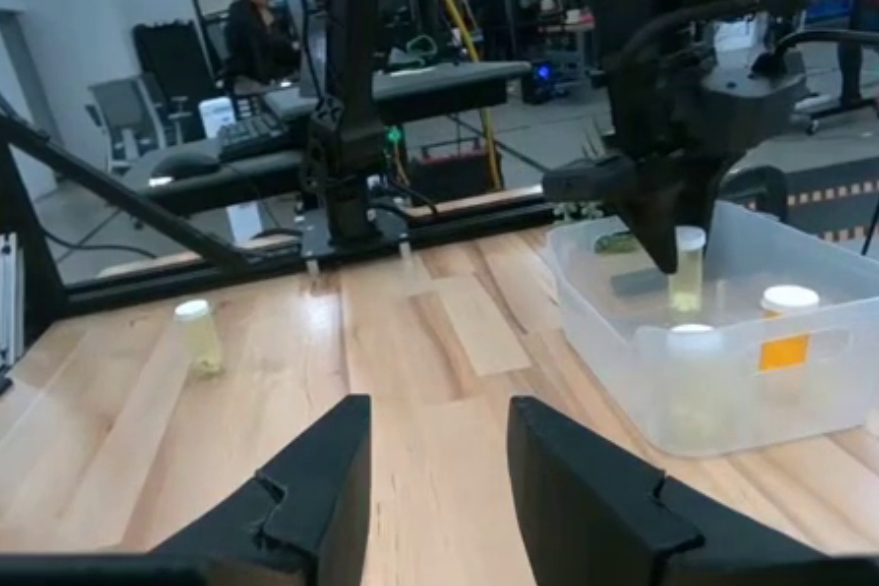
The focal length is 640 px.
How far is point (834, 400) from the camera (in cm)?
33.9
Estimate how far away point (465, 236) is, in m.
0.759
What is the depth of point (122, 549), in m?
0.359
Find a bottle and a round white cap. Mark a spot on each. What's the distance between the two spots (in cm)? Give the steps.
Bottle: at (191, 313), depth: about 51.7 cm
Round white cap: at (691, 236), depth: about 45.2 cm
Gap across the image: about 37.9 cm
Depth gap = 51.7 - 45.2 = 6.5 cm
Straight-line distance = sqrt(gap across the image^2 + depth gap^2) = sqrt(37.9^2 + 6.5^2) = 38.5 cm
